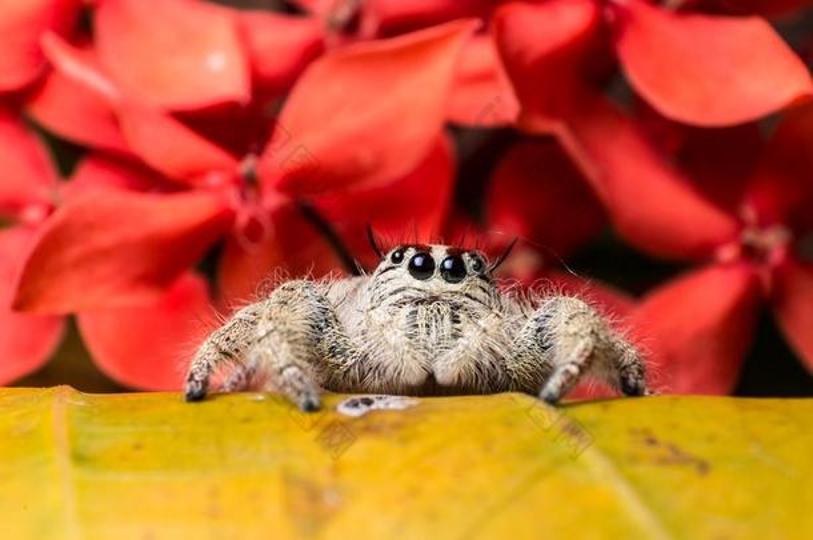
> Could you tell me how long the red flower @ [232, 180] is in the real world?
2.5 cm
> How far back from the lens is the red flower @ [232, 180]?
10.3 cm
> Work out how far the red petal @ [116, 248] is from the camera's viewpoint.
10.1 cm
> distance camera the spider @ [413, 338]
8.2 cm
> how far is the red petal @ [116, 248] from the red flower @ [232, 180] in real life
0.7 cm
